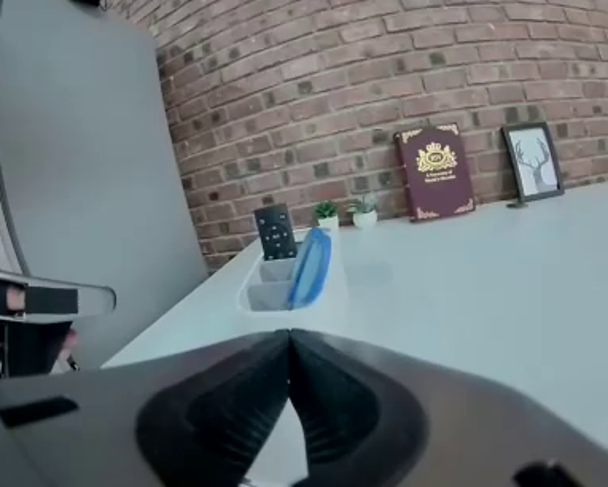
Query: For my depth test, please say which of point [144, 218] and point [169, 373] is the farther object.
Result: point [144, 218]
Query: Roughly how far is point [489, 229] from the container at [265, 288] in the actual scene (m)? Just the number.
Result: 0.461
